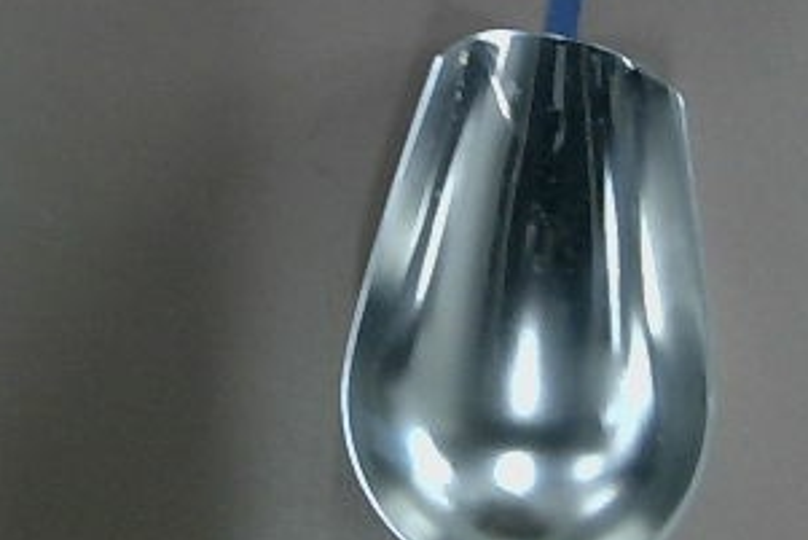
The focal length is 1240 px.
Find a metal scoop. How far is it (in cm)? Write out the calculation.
Position in the image: (527, 361)
Endpoints: (341, 405), (706, 384)
Apparent span = √((706 − 341)² + (405 − 384)²) = 366 px
True span ≈ 10.2 cm
Distance = focal length × true span ÷ apparent span = 1240 × 10.2 ÷ 366 = 34.6 cm
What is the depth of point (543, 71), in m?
0.350
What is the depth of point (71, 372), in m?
0.381
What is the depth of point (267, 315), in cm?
37.9
